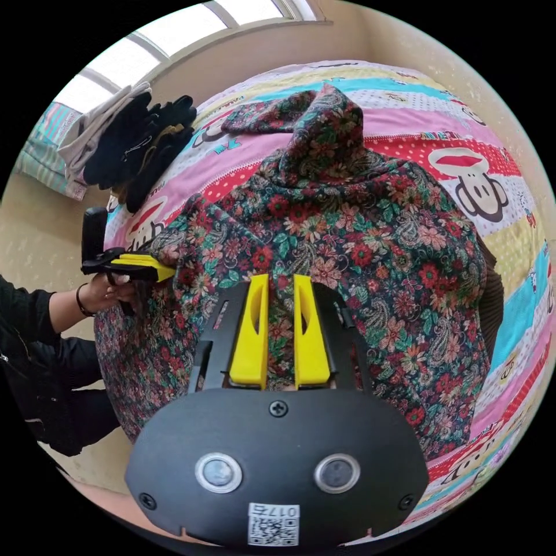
What's the camera depth reading for the point at column 349, row 256, in cm?
=> 16.7 centimetres.
Estimate the distance from the camera to the point at column 392, row 220. In cm, please.
=> 15.5 centimetres.
How much is the distance from the point at column 274, row 326 to the point at column 392, row 220, in cm?
=> 18.8 centimetres.
please estimate depth for the point at column 343, row 245
In cm, please.
=> 16.9 centimetres.
